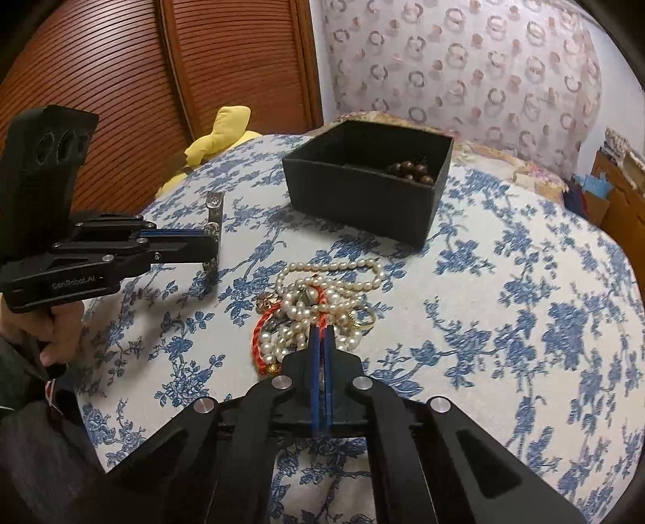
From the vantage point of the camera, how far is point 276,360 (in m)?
0.138

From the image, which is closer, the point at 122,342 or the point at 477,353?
the point at 477,353

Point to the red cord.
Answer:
(322, 318)

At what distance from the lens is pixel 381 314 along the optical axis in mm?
153

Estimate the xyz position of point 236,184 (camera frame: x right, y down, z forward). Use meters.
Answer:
(-0.110, -0.113, 0.296)

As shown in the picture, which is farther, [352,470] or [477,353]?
[477,353]

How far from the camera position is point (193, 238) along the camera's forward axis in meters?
0.138

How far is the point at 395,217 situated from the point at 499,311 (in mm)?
104

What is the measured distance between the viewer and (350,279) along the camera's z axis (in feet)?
0.573

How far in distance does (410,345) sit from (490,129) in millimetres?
2083

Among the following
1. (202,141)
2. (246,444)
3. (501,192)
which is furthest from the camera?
(202,141)

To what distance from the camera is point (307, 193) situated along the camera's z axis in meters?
0.209

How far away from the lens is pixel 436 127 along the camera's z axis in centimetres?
161.9

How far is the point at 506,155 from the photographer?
0.929 metres

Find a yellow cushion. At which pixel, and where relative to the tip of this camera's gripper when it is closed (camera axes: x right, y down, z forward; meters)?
(217,133), offset (-0.286, -0.416, 0.431)

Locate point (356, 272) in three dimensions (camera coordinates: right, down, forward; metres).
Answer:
(0.026, 0.000, 0.179)

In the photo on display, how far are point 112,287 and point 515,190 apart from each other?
39.3 centimetres

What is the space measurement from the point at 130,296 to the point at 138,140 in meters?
0.743

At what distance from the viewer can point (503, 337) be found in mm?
127
